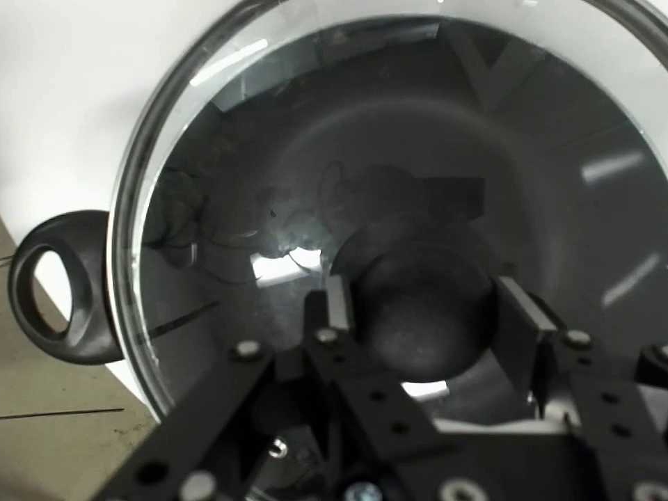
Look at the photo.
Guess how far the point at (245,65) is from the lens. No need to be exact. Answer: 0.21 meters.
How far is the point at (33,192) from where the picture was taken? No need to be exact. Answer: Roughly 0.37 meters.
the depth at the point at (579,316)? No need to be exact. Answer: Estimated at 0.21 meters.
What's the camera depth reading for the point at (470,58)? No need to be exact. Answer: About 0.20 meters from the camera.
How far is the point at (330,92) from me, looking through this camera? No need to be exact. Answer: The point at (330,92) sits about 0.21 meters away.
Tell me: the point at (421,271) or the point at (622,143), which is nearer the camera? Answer: The point at (421,271).
